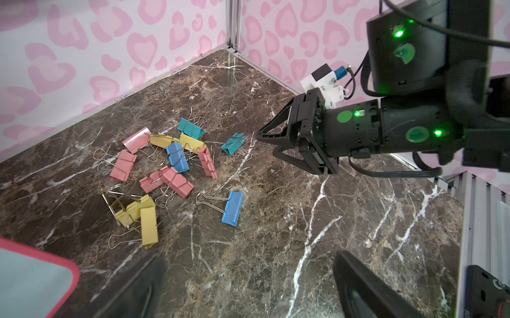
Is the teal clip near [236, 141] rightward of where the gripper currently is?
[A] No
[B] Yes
A
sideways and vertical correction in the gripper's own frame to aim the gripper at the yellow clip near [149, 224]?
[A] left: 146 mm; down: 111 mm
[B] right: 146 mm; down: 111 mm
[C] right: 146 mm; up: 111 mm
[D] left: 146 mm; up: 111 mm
A
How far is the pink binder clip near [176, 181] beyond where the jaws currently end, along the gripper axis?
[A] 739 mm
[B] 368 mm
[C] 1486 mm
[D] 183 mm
D
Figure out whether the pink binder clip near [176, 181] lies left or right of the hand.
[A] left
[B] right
A
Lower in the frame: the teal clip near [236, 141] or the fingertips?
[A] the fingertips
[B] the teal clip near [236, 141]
A
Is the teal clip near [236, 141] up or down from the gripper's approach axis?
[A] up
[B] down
B
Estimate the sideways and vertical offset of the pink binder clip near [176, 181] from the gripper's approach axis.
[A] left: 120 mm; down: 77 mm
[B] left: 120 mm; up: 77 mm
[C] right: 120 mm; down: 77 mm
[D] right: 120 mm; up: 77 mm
A
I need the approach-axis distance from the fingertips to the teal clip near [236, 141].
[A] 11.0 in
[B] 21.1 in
A
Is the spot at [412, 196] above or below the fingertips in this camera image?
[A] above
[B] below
A
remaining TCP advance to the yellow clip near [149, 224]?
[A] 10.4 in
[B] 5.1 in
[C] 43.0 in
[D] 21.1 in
B
